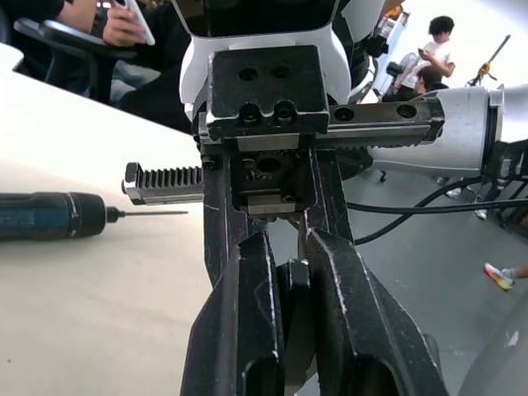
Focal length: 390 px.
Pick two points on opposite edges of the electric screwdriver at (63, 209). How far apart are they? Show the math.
Actual size: about 3.6 cm
Endpoints: (63, 192), (64, 237)
Apparent size = sqrt((64 - 63)^2 + (237 - 192)^2) = 45 px
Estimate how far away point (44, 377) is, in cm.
22.3
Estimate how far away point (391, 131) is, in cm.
12.3
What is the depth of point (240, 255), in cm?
7.6
